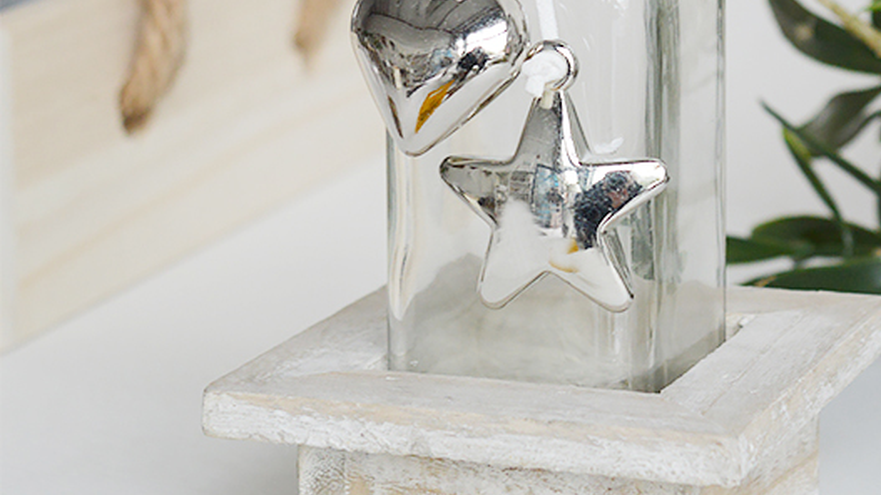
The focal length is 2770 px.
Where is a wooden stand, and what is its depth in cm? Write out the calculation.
Location: (555, 455)
Edge pixels: (209, 430), (816, 440)
Span in the image = √((816 − 209)² + (440 − 430)²) = 607 px
True span ≈ 10.7 cm
Depth = focal length × true span ÷ span in the image = 2770 × 10.7 ÷ 607 = 48.8 cm
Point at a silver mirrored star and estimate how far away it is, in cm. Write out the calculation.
Location: (554, 206)
Edge pixels: (534, 102), (611, 310)
Span in the image = √((611 − 534)² + (310 − 102)²) = 222 px
True span ≈ 3.8 cm
Depth = focal length × true span ÷ span in the image = 2770 × 3.8 ÷ 222 = 47.4 cm
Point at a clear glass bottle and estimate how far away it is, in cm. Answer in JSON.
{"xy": [617, 54], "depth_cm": 49.4}
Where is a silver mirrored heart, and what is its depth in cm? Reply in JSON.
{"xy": [437, 45], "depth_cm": 47.0}
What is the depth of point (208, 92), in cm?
71.2
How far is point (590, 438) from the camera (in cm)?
46.8
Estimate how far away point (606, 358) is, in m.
0.49
